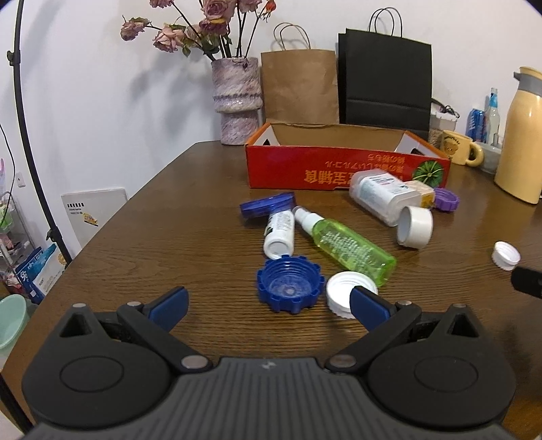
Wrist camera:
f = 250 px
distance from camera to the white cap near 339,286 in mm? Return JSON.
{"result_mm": 192}

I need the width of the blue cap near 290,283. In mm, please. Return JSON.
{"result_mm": 51}

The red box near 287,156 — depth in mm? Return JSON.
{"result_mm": 356}

